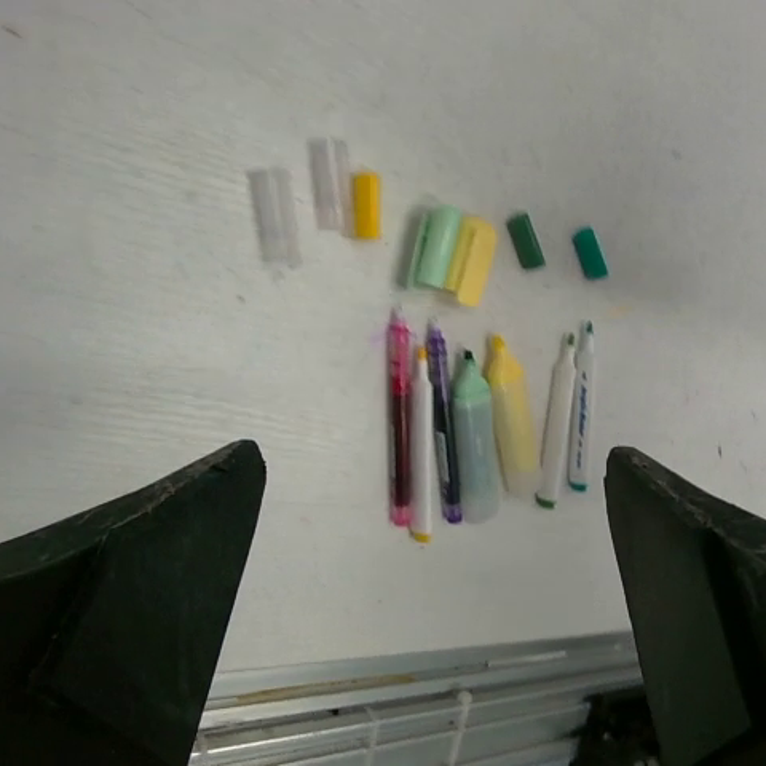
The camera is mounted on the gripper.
**tool tip to the dark green cap at (521, 230), distance please
Give it in mm. Leave out the unit.**
225

**Please say distance from gripper finger tip until the red pen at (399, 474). Give it in mm. Leave out the unit.**
195

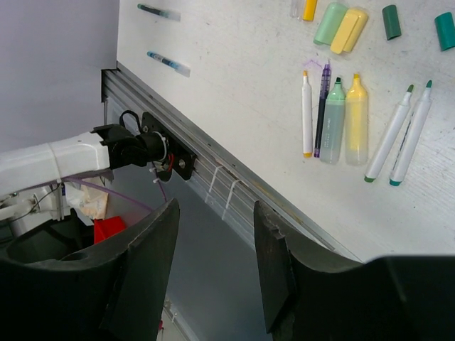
**tool tip to the green cap at (444, 42), distance please
Give it in mm. Leave out the unit.**
264

**Please say distance from gripper finger tip until the yellow highlighter at (356, 121). Give it in mm. Leave out the unit.**
239

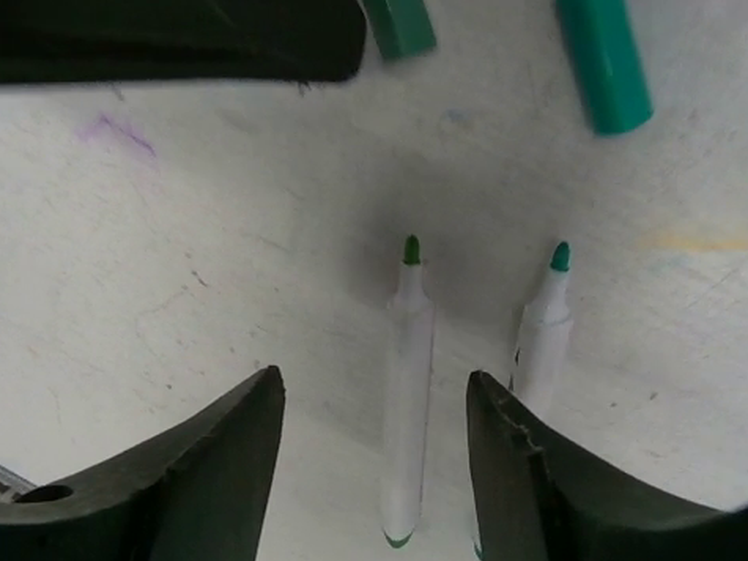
**tool tip to the stubby pale green plastic cap at (592, 13), distance please
Give it in mm. Leave out the unit.**
93

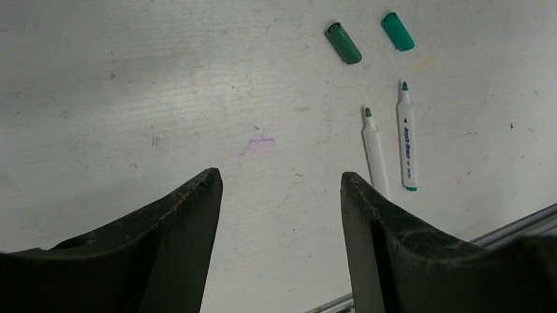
**tool tip to the dark teal pen cap at (391, 24), distance please
Give it in mm. Leave out the unit.**
171

